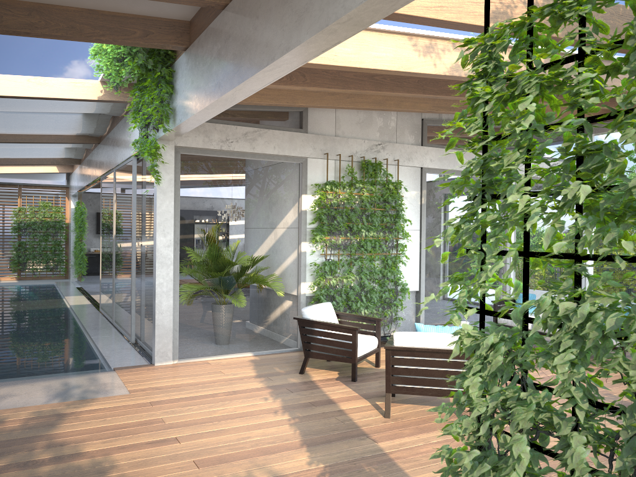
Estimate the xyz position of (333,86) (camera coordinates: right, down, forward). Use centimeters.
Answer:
(17, -169, 613)

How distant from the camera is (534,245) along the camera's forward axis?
32.1ft

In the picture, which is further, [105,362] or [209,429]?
[105,362]

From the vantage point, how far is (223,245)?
277 inches

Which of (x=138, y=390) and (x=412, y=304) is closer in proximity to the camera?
(x=138, y=390)

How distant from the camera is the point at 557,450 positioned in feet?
5.56

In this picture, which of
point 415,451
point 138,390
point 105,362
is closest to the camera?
point 415,451

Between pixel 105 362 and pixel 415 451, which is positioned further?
pixel 105 362

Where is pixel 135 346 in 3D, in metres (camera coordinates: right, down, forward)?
(-2.57, 1.53, 7.75)

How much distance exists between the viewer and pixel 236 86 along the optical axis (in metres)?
4.15

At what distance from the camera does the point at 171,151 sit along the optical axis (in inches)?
262

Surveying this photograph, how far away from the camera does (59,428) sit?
14.6 ft

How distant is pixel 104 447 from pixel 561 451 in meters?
3.41

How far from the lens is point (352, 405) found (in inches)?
204

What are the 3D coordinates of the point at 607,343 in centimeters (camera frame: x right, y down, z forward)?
(85, 31, 162)

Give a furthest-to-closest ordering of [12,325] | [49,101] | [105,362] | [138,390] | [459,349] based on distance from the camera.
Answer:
[12,325], [49,101], [105,362], [138,390], [459,349]

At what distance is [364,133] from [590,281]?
655 cm

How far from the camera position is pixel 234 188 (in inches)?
279

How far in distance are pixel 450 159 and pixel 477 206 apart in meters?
6.96

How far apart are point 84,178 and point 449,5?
11998 millimetres

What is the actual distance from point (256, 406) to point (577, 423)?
3.79 metres

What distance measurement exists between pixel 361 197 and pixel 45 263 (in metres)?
14.0

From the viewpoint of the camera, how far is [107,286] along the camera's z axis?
1033 cm
